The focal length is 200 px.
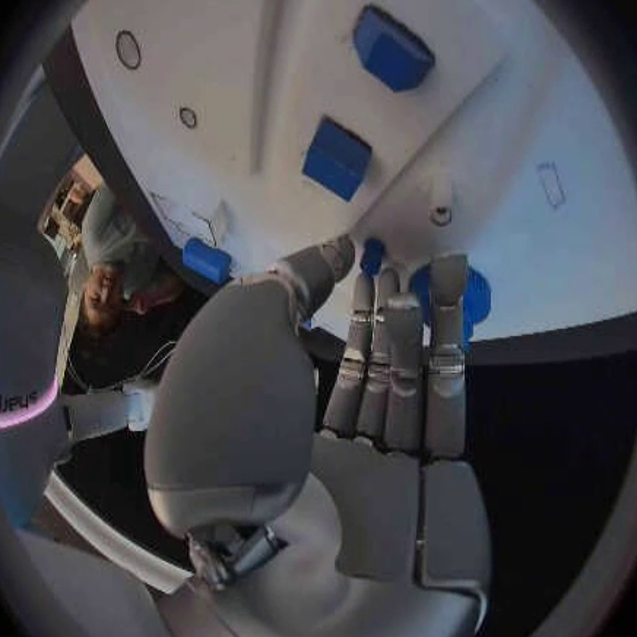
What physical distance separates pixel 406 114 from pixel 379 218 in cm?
5.3

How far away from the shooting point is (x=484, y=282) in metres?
0.095

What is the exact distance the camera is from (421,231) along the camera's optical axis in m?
0.095

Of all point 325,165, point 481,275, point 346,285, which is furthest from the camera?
point 346,285

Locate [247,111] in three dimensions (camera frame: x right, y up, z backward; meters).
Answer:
(-0.031, 0.073, -0.066)

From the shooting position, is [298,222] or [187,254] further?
[187,254]

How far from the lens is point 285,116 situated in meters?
0.068

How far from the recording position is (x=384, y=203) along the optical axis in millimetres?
92

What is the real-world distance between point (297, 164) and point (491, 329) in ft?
0.608

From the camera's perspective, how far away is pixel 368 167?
73 millimetres

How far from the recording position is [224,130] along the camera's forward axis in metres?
0.077

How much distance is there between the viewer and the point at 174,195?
133 mm

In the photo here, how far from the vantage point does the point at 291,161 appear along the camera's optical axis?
0.284 ft

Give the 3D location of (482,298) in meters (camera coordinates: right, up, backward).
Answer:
(0.102, 0.010, -0.098)

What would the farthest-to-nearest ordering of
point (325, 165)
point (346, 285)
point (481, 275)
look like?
point (346, 285) > point (481, 275) > point (325, 165)

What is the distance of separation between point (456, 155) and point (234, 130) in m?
0.100

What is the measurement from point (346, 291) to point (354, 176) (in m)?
0.129

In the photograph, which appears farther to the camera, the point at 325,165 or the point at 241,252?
the point at 241,252

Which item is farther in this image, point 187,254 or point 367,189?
point 187,254

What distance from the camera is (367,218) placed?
105 mm

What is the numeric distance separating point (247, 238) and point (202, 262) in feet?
0.272

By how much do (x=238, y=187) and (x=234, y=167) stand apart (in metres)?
0.022

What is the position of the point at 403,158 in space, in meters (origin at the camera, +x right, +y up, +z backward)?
(0.033, 0.050, -0.064)
